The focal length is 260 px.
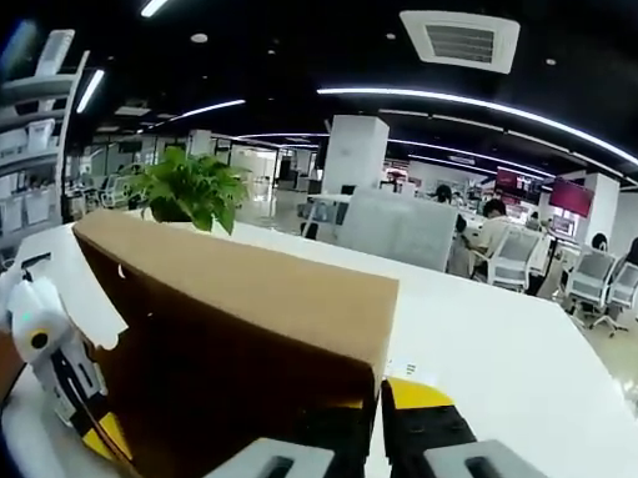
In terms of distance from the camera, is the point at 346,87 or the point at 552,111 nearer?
the point at 552,111

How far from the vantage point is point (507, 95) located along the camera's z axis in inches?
100.50

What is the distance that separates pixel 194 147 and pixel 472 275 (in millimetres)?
6586

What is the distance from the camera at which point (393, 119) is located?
5025 mm

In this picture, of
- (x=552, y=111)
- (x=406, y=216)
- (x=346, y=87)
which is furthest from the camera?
(x=346, y=87)

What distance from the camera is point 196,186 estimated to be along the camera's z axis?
24.79 inches

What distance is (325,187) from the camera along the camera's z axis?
5.21m

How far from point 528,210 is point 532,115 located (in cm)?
174.4

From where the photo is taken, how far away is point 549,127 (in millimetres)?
2869

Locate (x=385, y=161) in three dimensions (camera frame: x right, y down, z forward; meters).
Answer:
(1.357, -1.667, 5.310)

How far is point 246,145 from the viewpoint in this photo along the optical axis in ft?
18.19

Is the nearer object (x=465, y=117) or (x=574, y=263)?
(x=574, y=263)

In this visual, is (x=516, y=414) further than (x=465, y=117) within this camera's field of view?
No

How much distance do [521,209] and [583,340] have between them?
9.071 ft

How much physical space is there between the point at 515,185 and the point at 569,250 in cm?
112.5

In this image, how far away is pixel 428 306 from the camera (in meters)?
0.59

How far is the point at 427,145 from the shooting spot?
4.96m

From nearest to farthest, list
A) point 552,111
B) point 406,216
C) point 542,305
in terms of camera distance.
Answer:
point 542,305, point 406,216, point 552,111

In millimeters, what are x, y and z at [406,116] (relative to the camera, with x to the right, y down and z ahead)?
(1705, -2592, 4846)

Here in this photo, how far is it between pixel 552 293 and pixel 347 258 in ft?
9.34

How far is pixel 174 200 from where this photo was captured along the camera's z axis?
1.959 ft

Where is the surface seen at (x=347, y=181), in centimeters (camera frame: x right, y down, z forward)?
(54.0, -112.6, 504.8)

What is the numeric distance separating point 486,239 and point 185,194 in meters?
2.23
